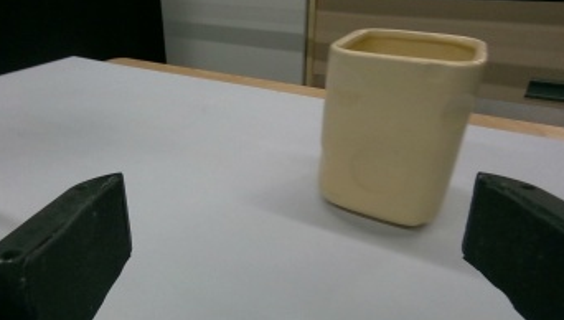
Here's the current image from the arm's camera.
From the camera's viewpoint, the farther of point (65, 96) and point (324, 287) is point (65, 96).
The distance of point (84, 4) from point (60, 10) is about 0.11 m.
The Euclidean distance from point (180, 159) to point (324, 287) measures 0.18 m.
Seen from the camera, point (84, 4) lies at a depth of 1.32 m.
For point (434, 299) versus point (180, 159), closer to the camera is point (434, 299).
